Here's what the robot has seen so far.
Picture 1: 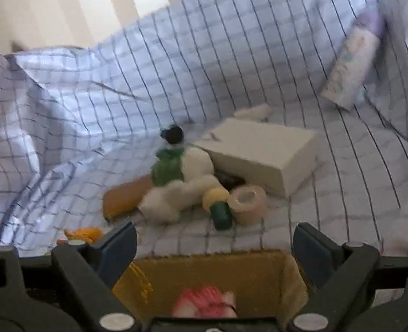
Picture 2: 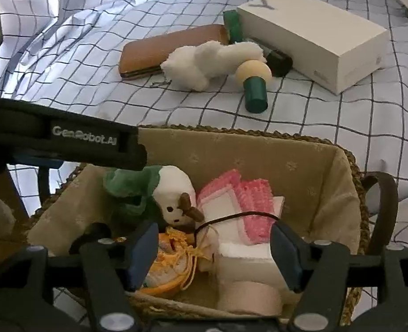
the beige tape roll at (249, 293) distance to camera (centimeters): 21.5
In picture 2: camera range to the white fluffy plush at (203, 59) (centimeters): 34.1
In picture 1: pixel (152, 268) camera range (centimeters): 38.3
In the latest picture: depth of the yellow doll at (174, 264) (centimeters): 26.3
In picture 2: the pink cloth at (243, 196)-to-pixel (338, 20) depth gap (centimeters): 5.3
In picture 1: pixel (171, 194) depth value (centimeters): 43.1
